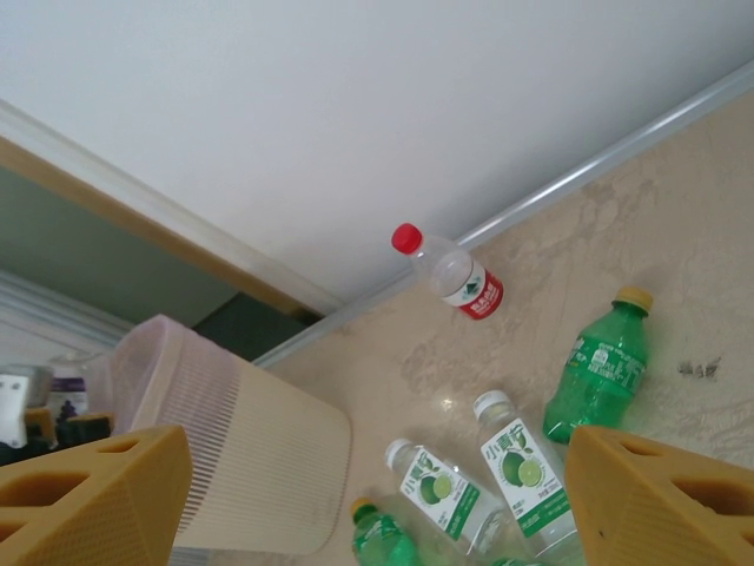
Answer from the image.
Taking the cap at pixel (x=407, y=236) as the fixed target, in which direction, right or left, must the green bottle at pixel (x=606, y=364) travel within the frame? Left
Which side is the red-capped bottle at pixel (x=456, y=277) on compared to the green bottle at pixel (x=606, y=364) in the image, right or left? Left
To bring the red label to the green bottle at pixel (x=606, y=364), should the robot move it toward the left or the right side of the image? Right
Quick one: in the image, is the cap at pixel (x=407, y=236) down or up from the green bottle at pixel (x=606, y=364)? Up
From what you can see, is the red-capped bottle at pixel (x=456, y=277) narrow enough to fit between fingers opened to 0.1 meters? Return a boolean. True
Which way does the red-capped bottle at pixel (x=456, y=277) have to go in the picture to reach the green bottle at pixel (x=606, y=364)? Up or down? Down
